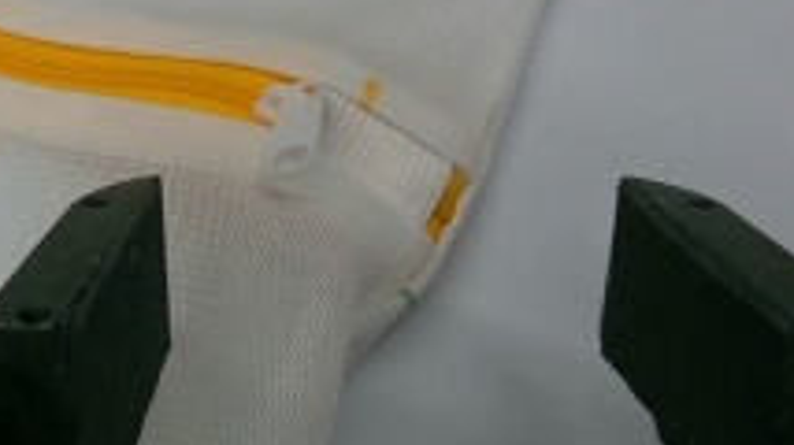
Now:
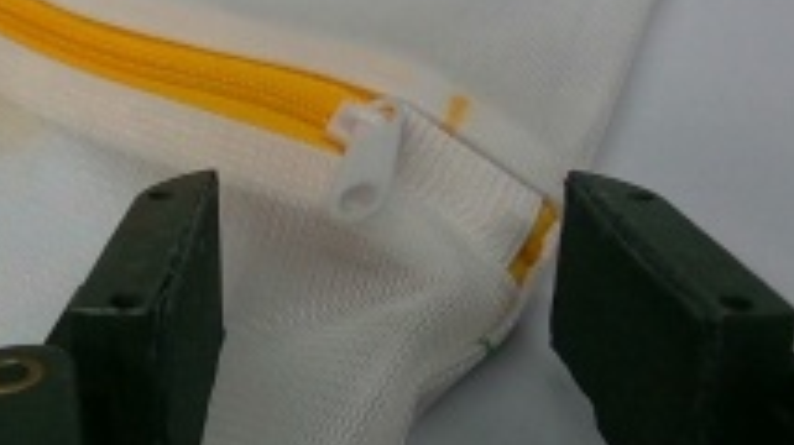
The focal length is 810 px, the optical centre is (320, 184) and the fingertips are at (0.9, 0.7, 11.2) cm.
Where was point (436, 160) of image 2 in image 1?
[356, 133]
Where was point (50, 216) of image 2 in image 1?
[2, 218]
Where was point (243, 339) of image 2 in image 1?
[186, 315]
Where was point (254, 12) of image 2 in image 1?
[185, 25]
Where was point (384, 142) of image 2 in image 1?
[307, 117]
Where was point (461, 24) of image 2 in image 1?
[377, 24]
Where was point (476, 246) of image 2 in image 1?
[395, 207]
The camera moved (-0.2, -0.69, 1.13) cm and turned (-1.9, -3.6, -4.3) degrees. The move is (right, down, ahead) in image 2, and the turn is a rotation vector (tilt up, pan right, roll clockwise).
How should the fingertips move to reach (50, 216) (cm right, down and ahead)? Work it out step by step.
Match in image 1: (2, 218)
Lens distortion: small
Corrected for the turn = (2, 218) rotated by (1.9, 3.6, 4.3) degrees = (59, 169)
Disparity in y = 169 - 216 = -47 px
Pixels from centre = 169 - 184 = -15 px
Depth = (focal length * move down - pixels from centre * move ahead) / disparity = (810 * (-0.69) - (-15) * 1.13) / (-47) = (-558.9 - (-16.95)) / (-47) = -541.95 / (-47) = 11.5 cm
Right of the camera = (x - centre x) * depth / focal length = (50 - 320) * 11.5 / 810 = -3.8 cm
Down from the camera = (y - centre y) * depth / focal length = (216 - 184) * 11.5 / 810 = 0.5 cm
From the fingertips = (right, down, depth) - fingertips = (-3.8, 0.5, 11.5) - (0.9, 0.7, 11.2) = (-4.7, -0.2, 0.3) cm
Between the fingers? maybe
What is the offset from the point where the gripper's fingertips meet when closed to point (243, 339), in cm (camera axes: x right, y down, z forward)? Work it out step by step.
Match in image 1: (186, 315)
Lens distortion: small
Corrected for the turn = (186, 315) rotated by (1.9, 3.6, 4.3) degrees = (230, 278)
Disparity in y = 278 - 339 = -61 px
Pixels from centre = 278 - 184 = 94 px
Depth = (focal length * move down - pixels from centre * move ahead) / disparity = (810 * (-0.69) - 94 * 1.13) / (-61) = (-558.9 - 106.22) / (-61) = -665.12 / (-61) = 10.9 cm
Right of the camera = (x - centre x) * depth / focal length = (243 - 320) * 10.9 / 810 = -1.0 cm
Down from the camera = (y - centre y) * depth / focal length = (339 - 184) * 10.9 / 810 = 2.1 cm
From the fingertips = (right, down, depth) - fingertips = (-1.0, 2.1, 10.9) - (0.9, 0.7, 11.2) = (-1.9, 1.4, -0.3) cm
Between the fingers? maybe
